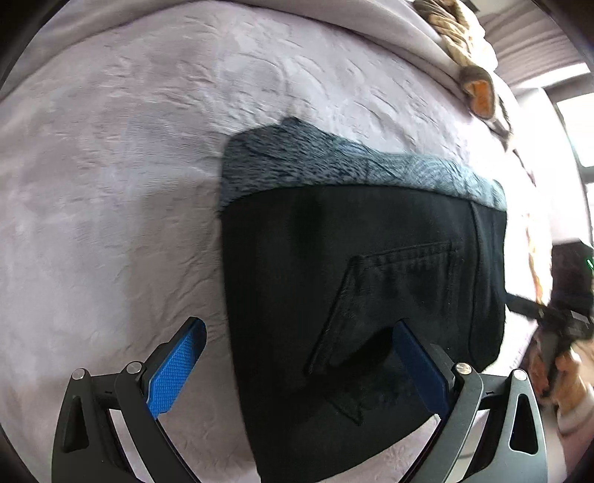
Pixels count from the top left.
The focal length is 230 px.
Input: Which one is more distant from the lens: the back pocket @ (401, 282) or pixel (122, 251)? Return JSON.
Output: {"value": "back pocket @ (401, 282)"}
Input: Compute the depth difference, pixel (344, 106) minus pixel (167, 154). In cm, please. Return JSON.
Output: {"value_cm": 5.7}
Input: closer one? pixel (345, 324) / pixel (464, 371)
Return JSON.
Output: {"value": "pixel (464, 371)"}
